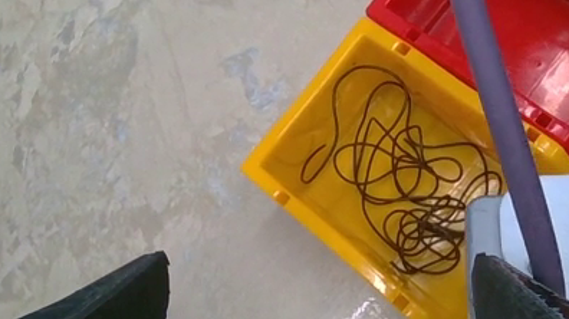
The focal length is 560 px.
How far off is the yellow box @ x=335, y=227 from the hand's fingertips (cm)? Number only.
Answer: 17.5
